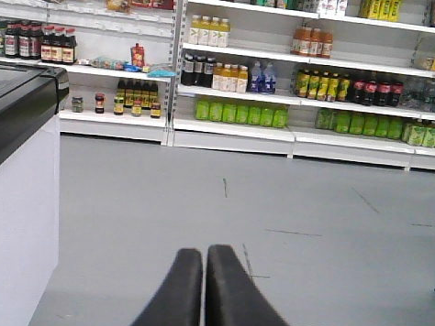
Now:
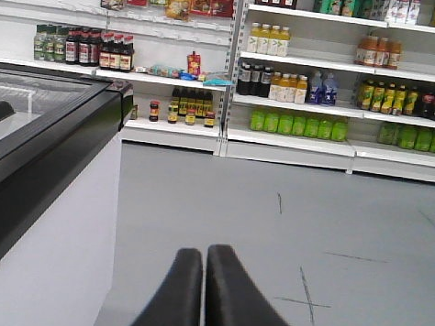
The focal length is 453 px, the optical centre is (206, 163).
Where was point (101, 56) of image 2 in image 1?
[42, 49]
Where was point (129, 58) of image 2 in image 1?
[72, 50]
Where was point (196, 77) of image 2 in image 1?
[141, 69]
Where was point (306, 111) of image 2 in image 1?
[248, 99]
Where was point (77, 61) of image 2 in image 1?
[18, 55]
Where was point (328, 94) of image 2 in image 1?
[267, 83]
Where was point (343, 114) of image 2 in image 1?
[283, 101]
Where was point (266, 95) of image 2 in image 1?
[209, 85]
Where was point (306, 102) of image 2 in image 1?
[247, 91]
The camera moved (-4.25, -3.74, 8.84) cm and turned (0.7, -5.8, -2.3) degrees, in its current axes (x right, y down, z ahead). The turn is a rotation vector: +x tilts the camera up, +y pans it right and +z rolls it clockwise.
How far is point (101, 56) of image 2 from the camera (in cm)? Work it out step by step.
In image 1: (42, 49)
Lens distortion: small
Without the rotation = (42, 49) rotated by (-0.7, 5.8, 2.3) degrees = (97, 53)
Disparity in x = 97 - 101 = -4 px, too small to triangulate
Depth by eye ≈ 305.2 cm
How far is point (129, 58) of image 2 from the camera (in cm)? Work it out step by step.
In image 1: (72, 50)
Lens distortion: small
Without the rotation = (72, 50) rotated by (-0.7, 5.8, 2.3) degrees = (125, 54)
Disparity in x = 125 - 129 = -4 px, too small to triangulate
Depth by eye ≈ 306.5 cm
